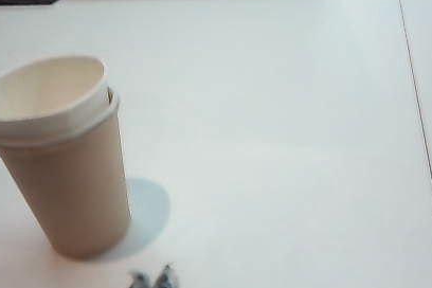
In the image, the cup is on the left.
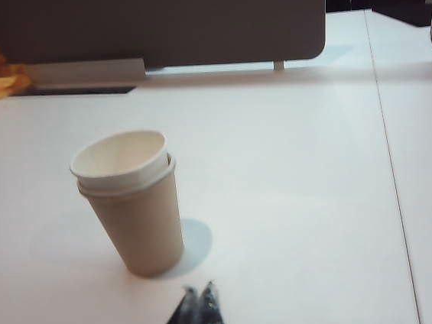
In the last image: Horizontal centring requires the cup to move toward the right.
